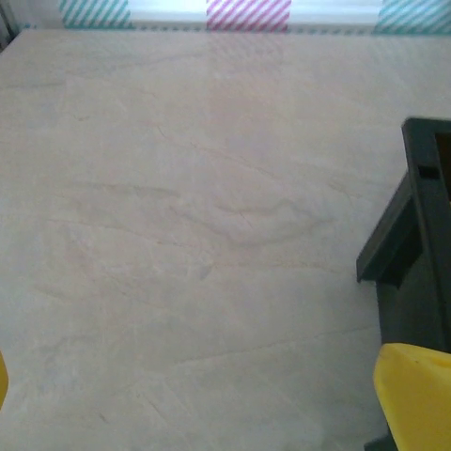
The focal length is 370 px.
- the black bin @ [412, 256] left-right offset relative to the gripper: Right: 9.6 centimeters.
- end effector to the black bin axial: 6.7 centimeters.
